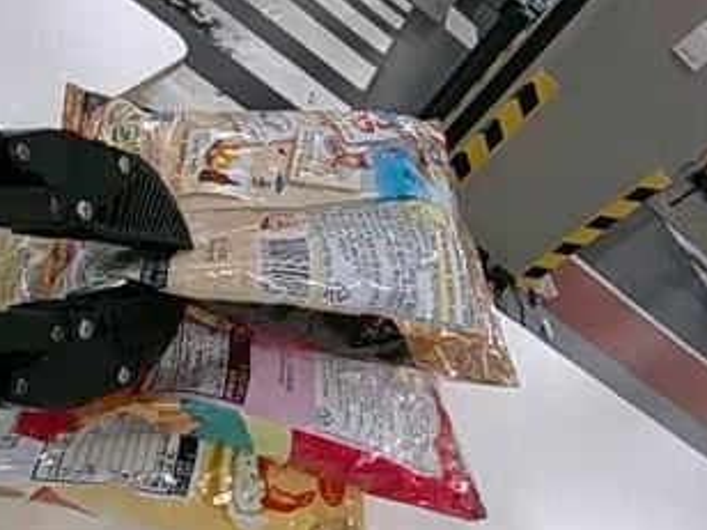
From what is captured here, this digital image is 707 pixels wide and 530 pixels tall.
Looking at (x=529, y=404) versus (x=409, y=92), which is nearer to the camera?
(x=529, y=404)

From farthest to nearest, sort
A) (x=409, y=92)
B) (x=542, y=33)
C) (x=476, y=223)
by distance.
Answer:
(x=409, y=92), (x=476, y=223), (x=542, y=33)

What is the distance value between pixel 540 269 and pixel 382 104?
1368 mm

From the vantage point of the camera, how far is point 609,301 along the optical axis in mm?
3202

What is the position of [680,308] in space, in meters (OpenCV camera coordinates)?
(2.708, 0.362, 4.172)

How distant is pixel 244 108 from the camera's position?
2019mm

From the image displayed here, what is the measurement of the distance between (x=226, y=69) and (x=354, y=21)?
6.300ft

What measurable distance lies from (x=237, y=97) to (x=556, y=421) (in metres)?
1.844

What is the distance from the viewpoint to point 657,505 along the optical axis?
0.600 metres

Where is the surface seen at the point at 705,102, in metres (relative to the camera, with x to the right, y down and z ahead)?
(1.283, -0.595, 1.838)

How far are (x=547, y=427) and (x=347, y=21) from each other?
364.1cm

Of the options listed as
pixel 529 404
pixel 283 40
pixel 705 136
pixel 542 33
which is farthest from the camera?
pixel 283 40

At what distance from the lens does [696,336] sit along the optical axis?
3947 mm

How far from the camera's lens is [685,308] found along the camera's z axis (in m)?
4.243

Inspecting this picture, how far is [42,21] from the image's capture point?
0.405 m

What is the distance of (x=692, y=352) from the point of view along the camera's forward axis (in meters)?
3.589

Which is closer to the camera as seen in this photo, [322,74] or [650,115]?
[650,115]

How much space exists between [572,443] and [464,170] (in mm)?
1729

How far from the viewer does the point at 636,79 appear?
6.034ft

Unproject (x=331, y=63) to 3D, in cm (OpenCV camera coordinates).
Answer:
(-13.0, -118.3, 291.3)

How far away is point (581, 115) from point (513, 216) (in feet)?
1.652

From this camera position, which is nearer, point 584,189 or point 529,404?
point 529,404

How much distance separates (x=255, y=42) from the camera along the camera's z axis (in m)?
2.473
